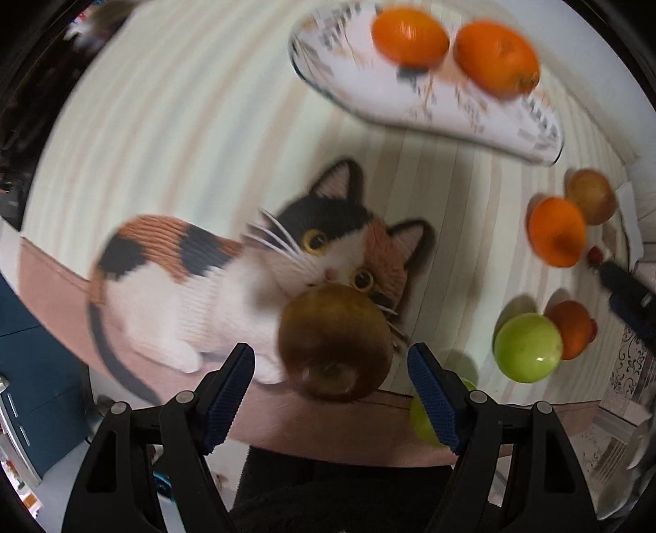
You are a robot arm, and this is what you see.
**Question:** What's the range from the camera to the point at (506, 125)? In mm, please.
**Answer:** 158 millimeters

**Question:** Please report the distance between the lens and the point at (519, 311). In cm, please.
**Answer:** 17.4 centimeters

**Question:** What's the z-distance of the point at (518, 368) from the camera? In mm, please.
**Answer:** 134 millimeters

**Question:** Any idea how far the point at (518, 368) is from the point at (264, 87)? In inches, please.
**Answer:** 11.2 inches

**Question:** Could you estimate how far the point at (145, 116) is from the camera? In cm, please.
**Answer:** 14.6 centimeters

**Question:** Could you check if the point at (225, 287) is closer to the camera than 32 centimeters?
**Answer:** yes

